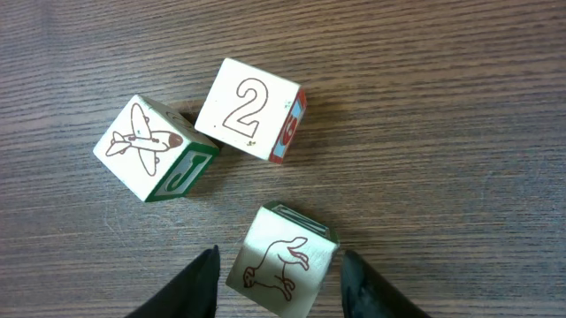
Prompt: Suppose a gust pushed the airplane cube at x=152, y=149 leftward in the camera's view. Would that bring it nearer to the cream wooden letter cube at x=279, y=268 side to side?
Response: no

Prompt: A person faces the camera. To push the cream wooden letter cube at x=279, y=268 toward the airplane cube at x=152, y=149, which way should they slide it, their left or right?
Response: right

